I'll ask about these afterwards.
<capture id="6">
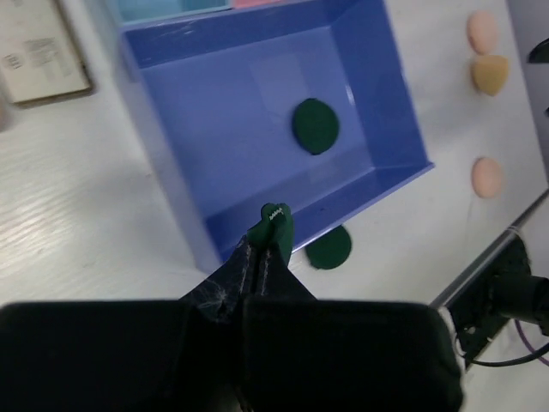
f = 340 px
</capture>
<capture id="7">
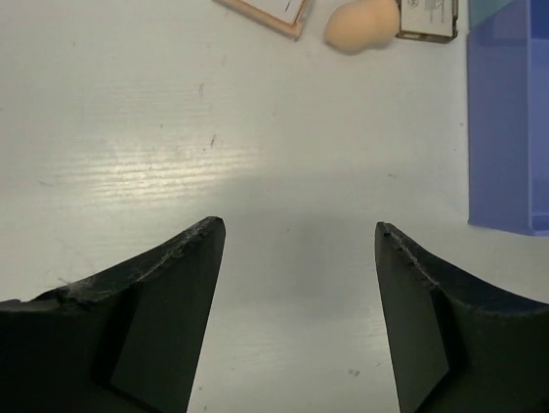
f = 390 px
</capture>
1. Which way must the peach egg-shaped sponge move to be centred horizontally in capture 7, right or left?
Left.
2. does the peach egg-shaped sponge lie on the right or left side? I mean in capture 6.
Right.
